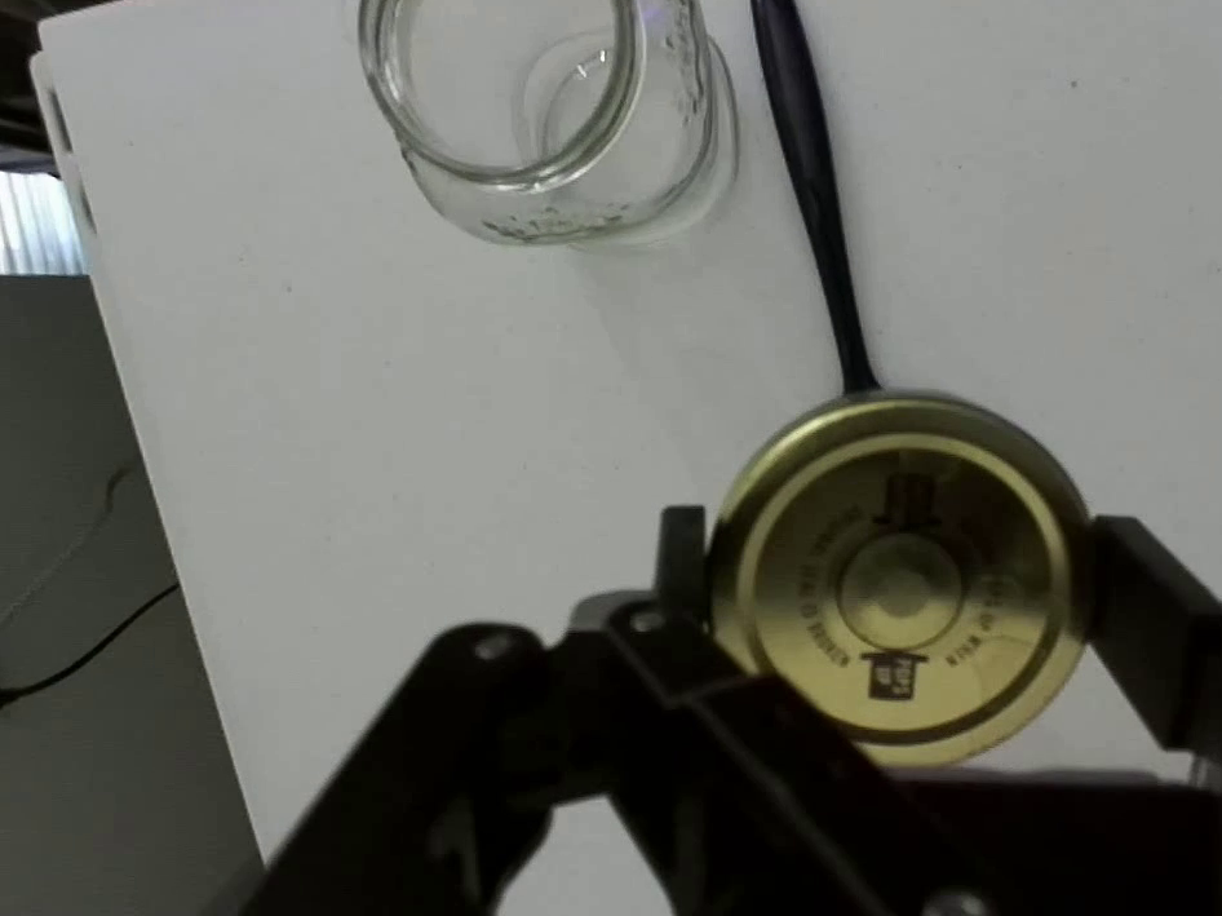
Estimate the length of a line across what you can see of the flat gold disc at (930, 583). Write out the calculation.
True size ≈ 6.4 cm
Endpoints: (751, 457), (1067, 679)
Apparent size = √((1067 - 751)² + (679 - 457)²) = 386 px
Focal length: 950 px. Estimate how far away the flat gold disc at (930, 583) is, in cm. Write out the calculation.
Depth = focal length × true size / apparent size = 950 × 6.4 / 386 = 15.8 cm
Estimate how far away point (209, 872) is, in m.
0.963
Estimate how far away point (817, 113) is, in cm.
35.2
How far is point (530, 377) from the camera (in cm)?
39.4
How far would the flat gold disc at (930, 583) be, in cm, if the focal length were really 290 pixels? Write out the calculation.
Depth = focal length × true size / apparent size = 290 × 6.4 / 386 = 4.8 cm
